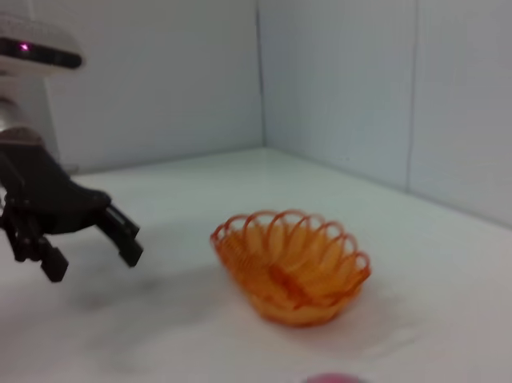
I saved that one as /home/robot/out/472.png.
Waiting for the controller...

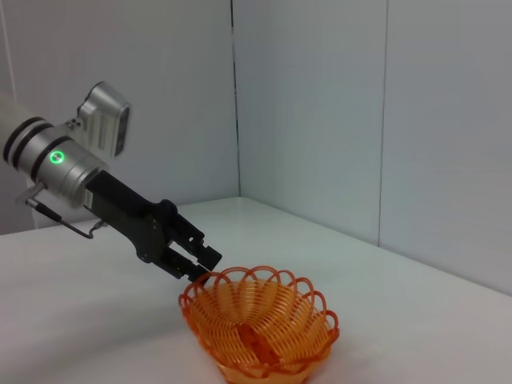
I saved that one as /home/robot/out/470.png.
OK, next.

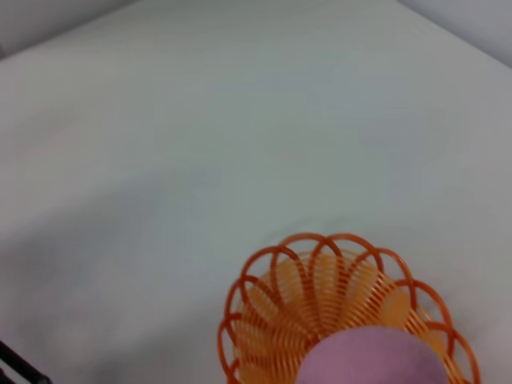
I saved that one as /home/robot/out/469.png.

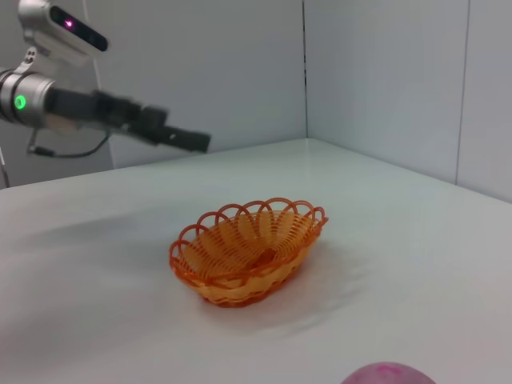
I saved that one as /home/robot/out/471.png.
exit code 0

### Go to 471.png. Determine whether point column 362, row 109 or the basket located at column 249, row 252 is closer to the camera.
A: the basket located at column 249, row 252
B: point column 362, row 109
A

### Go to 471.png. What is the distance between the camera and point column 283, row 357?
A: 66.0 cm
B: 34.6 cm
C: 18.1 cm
B

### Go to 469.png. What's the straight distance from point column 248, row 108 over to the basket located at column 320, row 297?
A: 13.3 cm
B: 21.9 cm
B

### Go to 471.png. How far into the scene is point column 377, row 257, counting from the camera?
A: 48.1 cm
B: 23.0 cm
A

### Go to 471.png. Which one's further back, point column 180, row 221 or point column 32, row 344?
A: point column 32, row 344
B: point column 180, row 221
B

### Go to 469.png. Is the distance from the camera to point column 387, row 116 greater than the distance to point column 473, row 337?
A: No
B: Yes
B

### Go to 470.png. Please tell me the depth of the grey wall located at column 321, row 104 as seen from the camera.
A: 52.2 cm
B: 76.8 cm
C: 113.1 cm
B

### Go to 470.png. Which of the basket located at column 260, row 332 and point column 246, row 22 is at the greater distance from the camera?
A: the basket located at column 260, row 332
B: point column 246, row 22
B

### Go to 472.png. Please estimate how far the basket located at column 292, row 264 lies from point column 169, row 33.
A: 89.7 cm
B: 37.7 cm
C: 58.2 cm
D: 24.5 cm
C

